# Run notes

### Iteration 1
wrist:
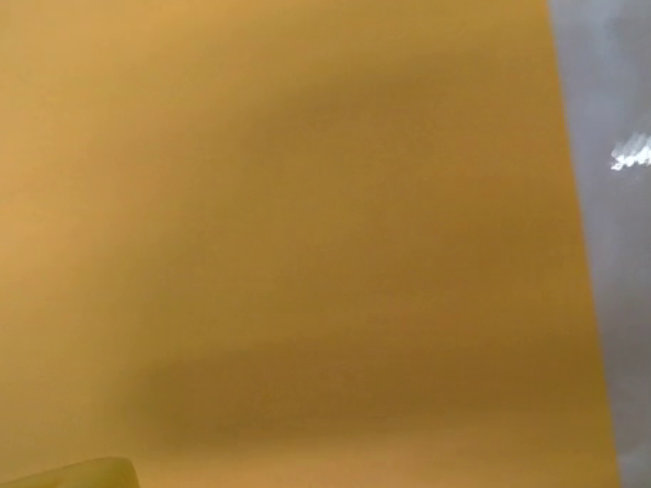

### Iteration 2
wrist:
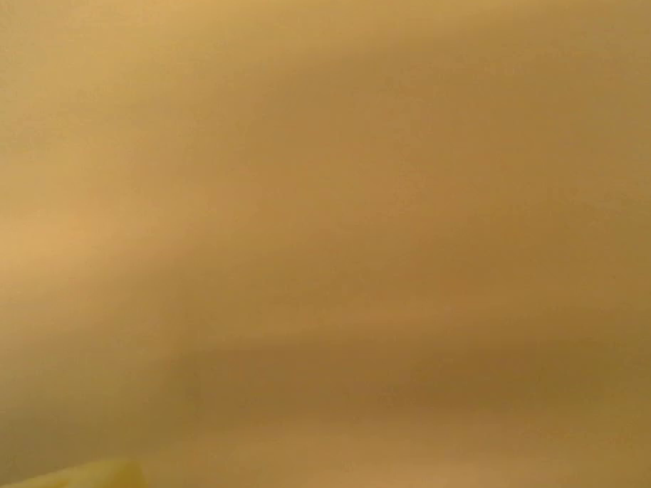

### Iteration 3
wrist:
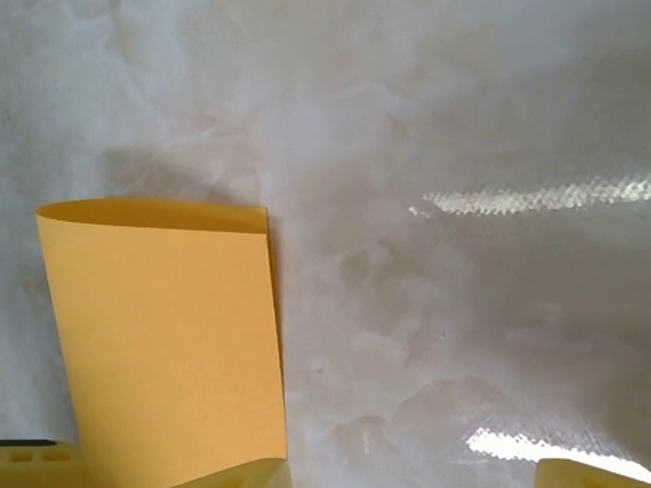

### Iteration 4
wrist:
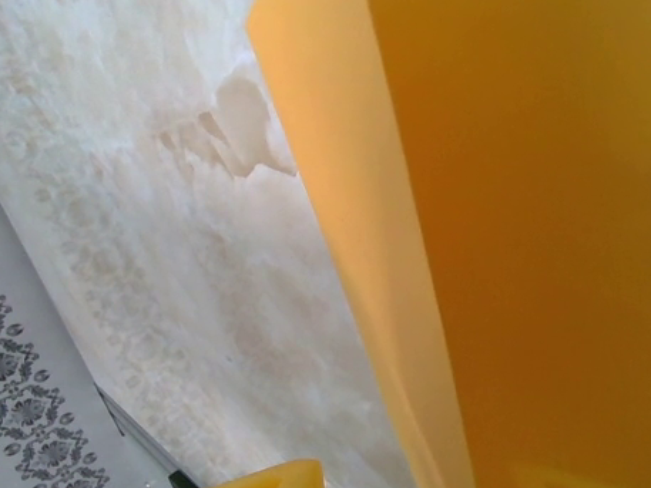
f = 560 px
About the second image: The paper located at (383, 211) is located 2 inches from the end effector's fingertips.
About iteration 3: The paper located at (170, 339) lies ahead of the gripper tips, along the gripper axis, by 3 inches.
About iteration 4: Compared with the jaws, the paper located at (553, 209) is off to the right.
